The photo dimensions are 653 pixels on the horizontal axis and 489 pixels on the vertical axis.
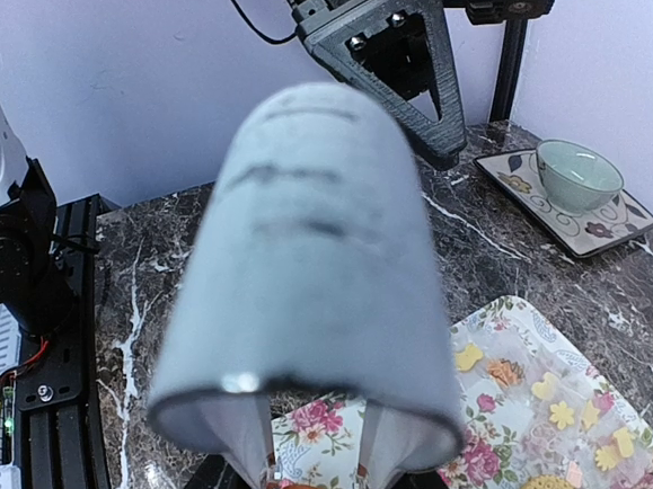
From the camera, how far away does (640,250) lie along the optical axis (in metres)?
0.382

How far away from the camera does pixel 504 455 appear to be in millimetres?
221

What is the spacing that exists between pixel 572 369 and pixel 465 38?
544 mm

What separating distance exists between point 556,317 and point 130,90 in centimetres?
53.0

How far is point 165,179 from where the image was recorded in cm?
49.6

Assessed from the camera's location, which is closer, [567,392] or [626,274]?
[567,392]

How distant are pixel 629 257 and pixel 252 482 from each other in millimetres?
493

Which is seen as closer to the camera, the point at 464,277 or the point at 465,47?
the point at 464,277

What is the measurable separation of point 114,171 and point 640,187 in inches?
30.57

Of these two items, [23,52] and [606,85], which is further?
[606,85]

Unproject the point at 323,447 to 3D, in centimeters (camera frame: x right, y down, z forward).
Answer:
(-0.2, 13.6, 23.4)

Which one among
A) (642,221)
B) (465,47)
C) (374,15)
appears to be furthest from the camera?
(465,47)

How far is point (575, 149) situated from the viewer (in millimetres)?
428

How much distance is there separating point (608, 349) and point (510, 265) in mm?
134

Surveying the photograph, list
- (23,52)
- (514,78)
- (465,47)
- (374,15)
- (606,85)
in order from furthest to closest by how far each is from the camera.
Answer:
(514,78)
(465,47)
(606,85)
(23,52)
(374,15)

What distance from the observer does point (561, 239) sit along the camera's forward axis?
371mm

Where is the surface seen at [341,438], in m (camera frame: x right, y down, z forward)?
(0.011, 0.131, 0.239)

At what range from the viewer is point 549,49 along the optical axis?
54.1cm

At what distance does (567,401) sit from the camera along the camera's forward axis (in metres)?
0.241

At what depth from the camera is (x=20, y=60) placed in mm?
318

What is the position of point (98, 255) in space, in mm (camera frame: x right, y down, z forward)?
(-252, 11, 377)

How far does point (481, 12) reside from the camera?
0.613 feet

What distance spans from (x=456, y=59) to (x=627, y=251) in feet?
1.354
